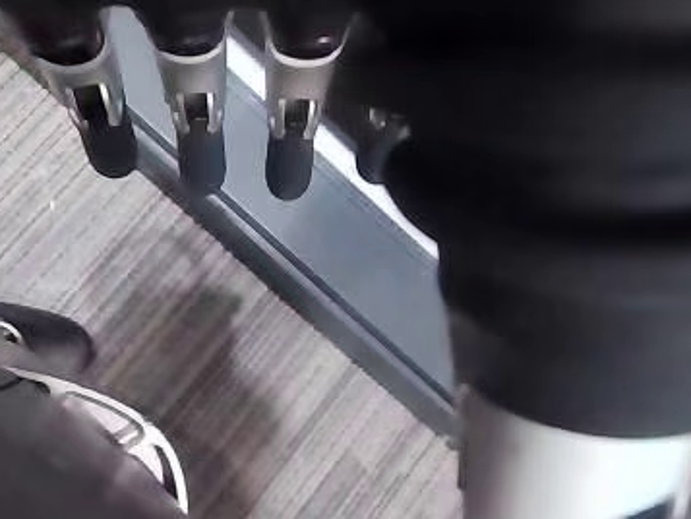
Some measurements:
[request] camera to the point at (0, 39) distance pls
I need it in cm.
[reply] Somewhere near 52.8 centimetres.
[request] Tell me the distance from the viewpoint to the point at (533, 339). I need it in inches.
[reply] 2.9 inches or so.
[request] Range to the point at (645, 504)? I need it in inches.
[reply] Approximately 3.3 inches.
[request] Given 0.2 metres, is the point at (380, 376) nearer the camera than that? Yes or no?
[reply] no
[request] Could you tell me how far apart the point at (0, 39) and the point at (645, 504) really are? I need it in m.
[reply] approx 0.617 metres
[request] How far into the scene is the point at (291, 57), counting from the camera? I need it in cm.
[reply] About 12.5 centimetres.
